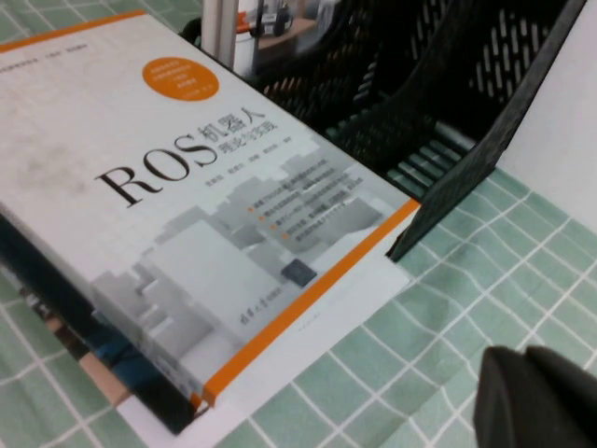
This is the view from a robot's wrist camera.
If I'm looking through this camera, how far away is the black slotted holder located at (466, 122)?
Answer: About 61.4 centimetres
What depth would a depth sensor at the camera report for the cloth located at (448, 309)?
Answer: About 45.4 centimetres
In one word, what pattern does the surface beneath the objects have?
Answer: Checked
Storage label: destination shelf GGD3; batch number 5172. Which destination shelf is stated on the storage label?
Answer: The stated destination shelf is GGD3.
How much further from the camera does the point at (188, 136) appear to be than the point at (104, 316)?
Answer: About 5.1 centimetres
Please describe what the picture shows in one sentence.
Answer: A thick white and orange book about ROS lies on top of other printed material on a green checked surface, beside a black slotted plastic container.
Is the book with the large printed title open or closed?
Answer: It is closed.
